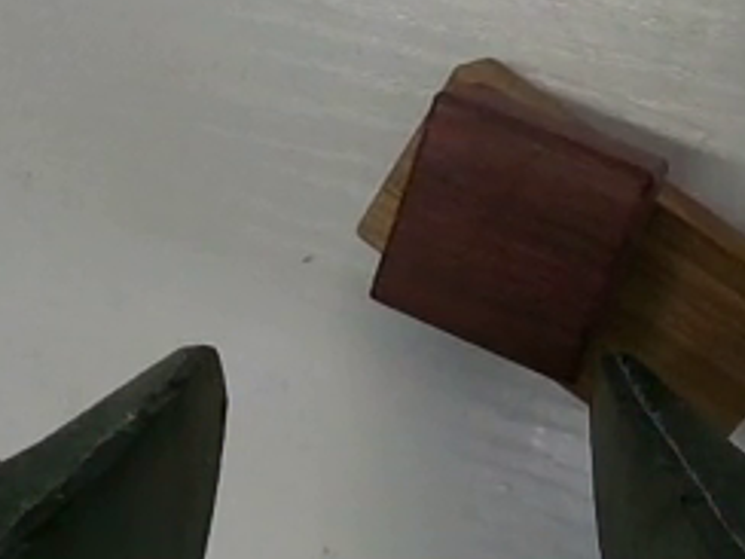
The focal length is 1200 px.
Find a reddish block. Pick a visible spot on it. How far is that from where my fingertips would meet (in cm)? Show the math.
Where the fingertips would meet: pixel (401, 383), depth ≈ 14.9 cm
Reddish block: pixel (520, 221), depth ≈ 15.0 cm
Ahead = object depth − fingertip depth = 15.0 − 14.9 = 0.1 cm
Right of the fingertips ≈ 1.5 cm
Down from the fingertips ≈ -2.0 cm
Total distance = √(ahead² + right² + down²) = √(0.1² + 1.5² + (-2.0)²) = 2.5 cm
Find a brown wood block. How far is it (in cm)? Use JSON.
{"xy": [709, 306], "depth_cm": 16.0}
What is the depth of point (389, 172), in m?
0.185
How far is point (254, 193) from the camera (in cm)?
19.3
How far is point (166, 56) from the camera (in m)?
0.193
